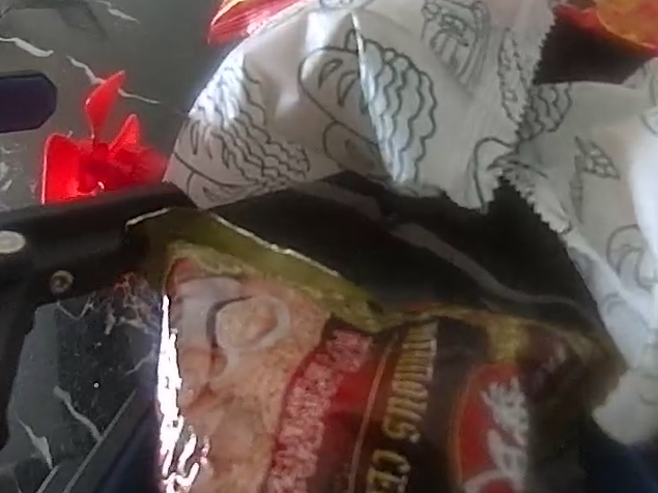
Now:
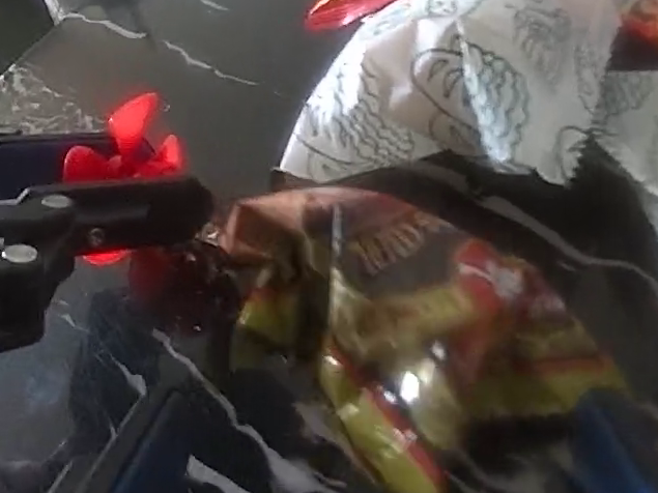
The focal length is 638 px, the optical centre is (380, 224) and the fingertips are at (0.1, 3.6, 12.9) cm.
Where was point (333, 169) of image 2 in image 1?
[215, 193]
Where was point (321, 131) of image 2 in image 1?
[201, 148]
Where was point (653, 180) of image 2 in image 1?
[575, 225]
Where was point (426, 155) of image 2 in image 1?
[325, 176]
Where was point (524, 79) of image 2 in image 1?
[432, 81]
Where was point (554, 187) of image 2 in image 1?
[470, 213]
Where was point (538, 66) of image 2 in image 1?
[450, 66]
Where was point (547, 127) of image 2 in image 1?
[461, 140]
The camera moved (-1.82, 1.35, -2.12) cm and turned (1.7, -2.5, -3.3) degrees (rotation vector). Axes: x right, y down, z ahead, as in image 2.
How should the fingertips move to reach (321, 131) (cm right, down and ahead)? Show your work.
Match in image 1: (201, 148)
Lens distortion: small
With the camera's turn undone = (201, 148) rotated by (-1.7, 2.5, 3.3) degrees = (235, 159)
Parallax in x = 235 - 321 = -86 px
Pixels from centre = 235 - 380 = -145 px
Depth = (focal length * move right - pixels from centre * move ahead) / parallax = (638 * (-1.82) - (-145) * (-2.12)) / (-86) = (-1161.16 - 307.4) / (-86) = -1468.56 / (-86) = 17.1 cm
Right of the camera = (x - centre x) * depth / focal length = (321 - 380) * 17.1 / 638 = -1.6 cm
Down from the camera = (y - centre y) * depth / focal length = (131 - 224) * 17.1 / 638 = -2.5 cm
Offset = (right, down, depth) - fingertips = (-1.6, -2.5, 17.1) - (0.1, 3.6, 12.9) = (-1.7, -6.1, 4.2) cm
Would the fingertips close on that exact spot? no
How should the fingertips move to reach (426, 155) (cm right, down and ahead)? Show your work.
Match in image 1: (325, 176)
Lens distortion: small
With the camera's turn undone = (325, 176) rotated by (-1.7, 2.5, 3.3) degrees = (355, 193)
Parallax in x = 355 - 426 = -71 px
Pixels from centre = 355 - 380 = -25 px
Depth = (focal length * move right - pixels from centre * move ahead) / parallax = (638 * (-1.82) - (-25) * (-2.12)) / (-71) = (-1161.16 - 53) / (-71) = -1214.16 / (-71) = 17.1 cm
Right of the camera = (x - centre x) * depth / focal length = (426 - 380) * 17.1 / 638 = 1.2 cm
Down from the camera = (y - centre y) * depth / focal length = (155 - 224) * 17.1 / 638 = -1.8 cm
Offset = (right, down, depth) - fingertips = (1.2, -1.8, 17.1) - (0.1, 3.6, 12.9) = (1.1, -5.4, 4.2) cm
Would the fingertips close on that exact spot? no
